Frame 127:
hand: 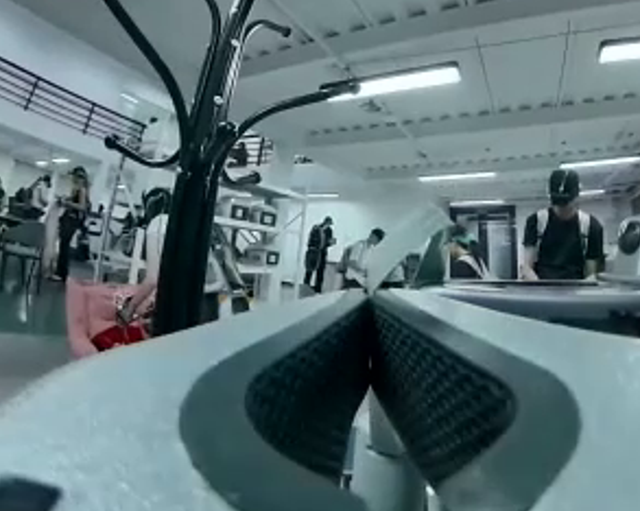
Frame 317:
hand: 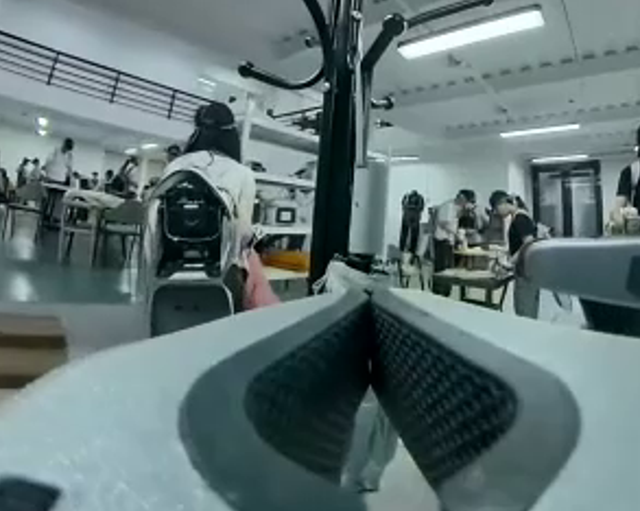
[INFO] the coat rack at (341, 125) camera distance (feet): 1.1
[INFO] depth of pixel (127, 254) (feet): 13.1
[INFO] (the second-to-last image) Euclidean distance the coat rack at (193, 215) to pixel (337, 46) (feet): 7.6
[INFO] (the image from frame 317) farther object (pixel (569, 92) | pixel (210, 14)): pixel (569, 92)
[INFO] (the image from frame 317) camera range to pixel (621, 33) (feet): 5.6
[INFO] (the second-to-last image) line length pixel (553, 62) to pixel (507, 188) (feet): 7.7
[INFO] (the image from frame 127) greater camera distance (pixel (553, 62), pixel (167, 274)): pixel (553, 62)
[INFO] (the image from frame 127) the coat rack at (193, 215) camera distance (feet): 1.3
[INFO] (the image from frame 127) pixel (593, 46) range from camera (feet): 5.5
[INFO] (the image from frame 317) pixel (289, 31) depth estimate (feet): 8.6
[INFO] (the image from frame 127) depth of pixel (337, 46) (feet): 7.0
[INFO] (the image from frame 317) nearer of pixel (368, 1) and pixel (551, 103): pixel (368, 1)
